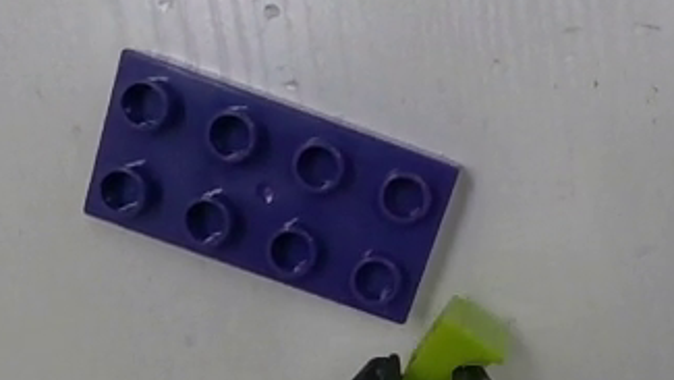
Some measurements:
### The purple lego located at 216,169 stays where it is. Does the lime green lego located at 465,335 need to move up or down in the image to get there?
Up

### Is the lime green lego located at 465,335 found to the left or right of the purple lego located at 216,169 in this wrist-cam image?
Right

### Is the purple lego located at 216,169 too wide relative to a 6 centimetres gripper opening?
Nope

